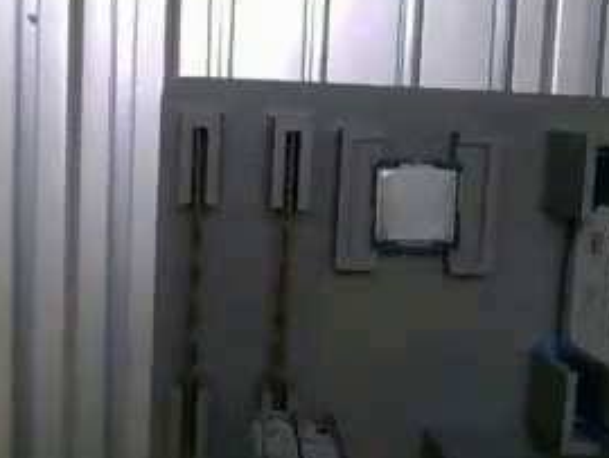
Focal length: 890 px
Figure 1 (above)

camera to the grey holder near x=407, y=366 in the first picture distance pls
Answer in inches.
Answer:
15.1in
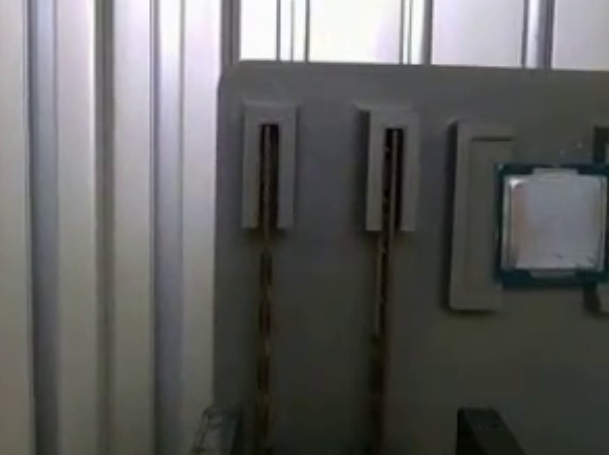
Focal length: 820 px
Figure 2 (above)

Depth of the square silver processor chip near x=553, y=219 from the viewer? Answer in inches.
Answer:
9.8in
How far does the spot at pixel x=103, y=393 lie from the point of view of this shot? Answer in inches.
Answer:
10.7in
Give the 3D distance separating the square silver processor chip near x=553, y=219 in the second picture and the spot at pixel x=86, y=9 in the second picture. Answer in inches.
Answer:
6.2in
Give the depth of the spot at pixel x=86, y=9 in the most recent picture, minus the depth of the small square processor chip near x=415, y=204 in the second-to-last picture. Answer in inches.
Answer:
-4.2in
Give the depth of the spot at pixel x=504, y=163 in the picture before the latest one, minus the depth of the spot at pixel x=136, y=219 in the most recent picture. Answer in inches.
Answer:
4.3in
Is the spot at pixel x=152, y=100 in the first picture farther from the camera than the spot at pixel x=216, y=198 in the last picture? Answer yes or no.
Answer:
Yes
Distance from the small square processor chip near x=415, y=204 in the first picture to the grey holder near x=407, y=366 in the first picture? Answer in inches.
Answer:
2.8in
